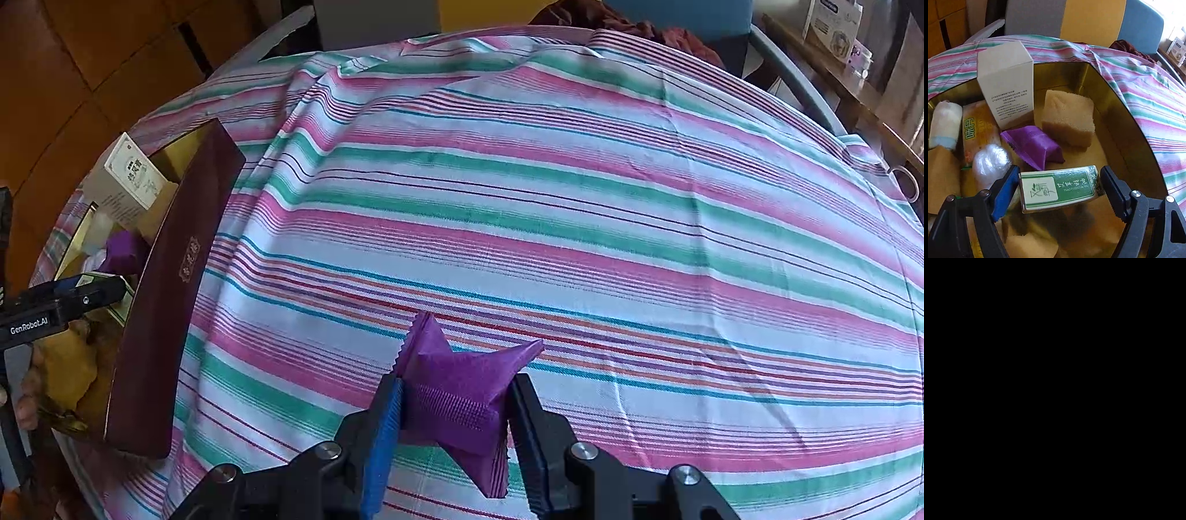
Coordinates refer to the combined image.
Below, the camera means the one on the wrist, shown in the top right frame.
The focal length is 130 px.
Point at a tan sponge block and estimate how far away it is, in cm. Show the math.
Pixel: (1068, 119)
Opposite edges: (1042, 112), (1094, 125)
Span in the image = sqrt((1094 - 1042)^2 + (125 - 112)^2) = 54 px
Actual span: about 6.3 cm
Distance from the camera = focal length * actual span / span in the image = 130 * 6.3 / 54 = 15.2 cm
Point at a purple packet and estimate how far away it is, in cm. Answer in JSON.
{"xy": [1033, 144], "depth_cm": 11.9}
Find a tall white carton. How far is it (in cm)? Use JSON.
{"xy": [1007, 81], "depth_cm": 10.2}
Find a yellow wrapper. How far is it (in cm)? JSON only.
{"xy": [979, 129], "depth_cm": 14.1}
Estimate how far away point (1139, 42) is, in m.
0.630
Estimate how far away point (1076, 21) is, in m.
0.579
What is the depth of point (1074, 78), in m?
0.206
